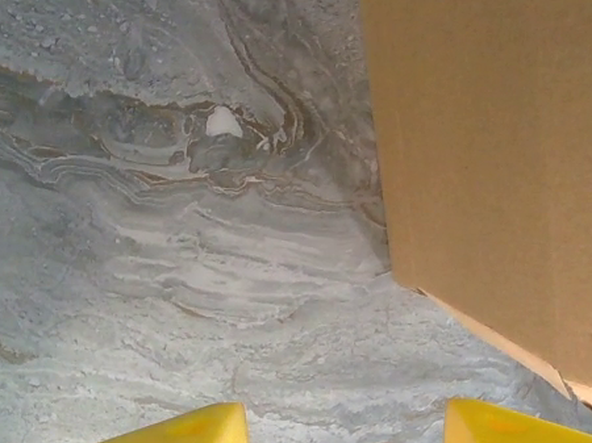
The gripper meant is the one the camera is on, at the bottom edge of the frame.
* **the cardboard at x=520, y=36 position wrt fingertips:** 0.06 meters to the right; 0.06 meters up; 0.13 meters forward
